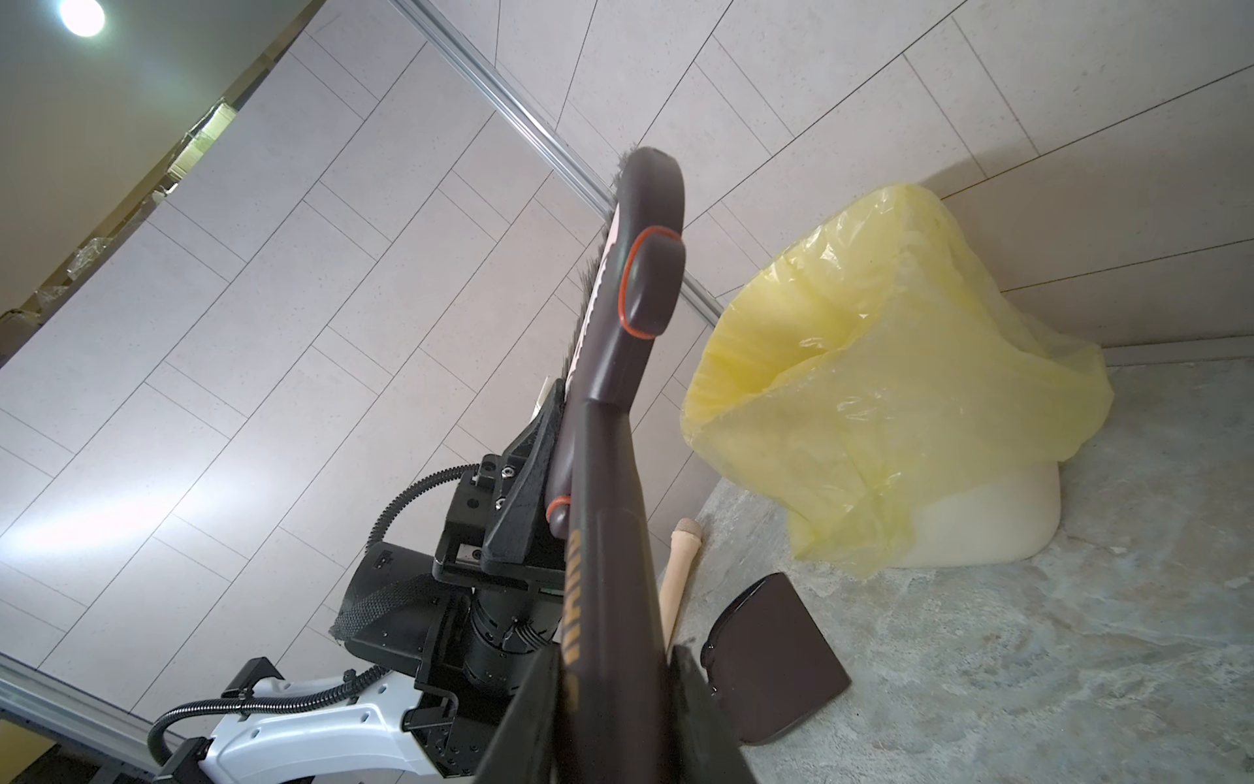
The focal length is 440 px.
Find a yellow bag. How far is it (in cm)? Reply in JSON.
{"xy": [848, 421], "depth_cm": 30.1}
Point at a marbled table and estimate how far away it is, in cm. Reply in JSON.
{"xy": [1052, 679], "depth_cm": 31.5}
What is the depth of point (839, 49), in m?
0.381
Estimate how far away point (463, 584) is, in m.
0.255
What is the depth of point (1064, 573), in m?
0.346
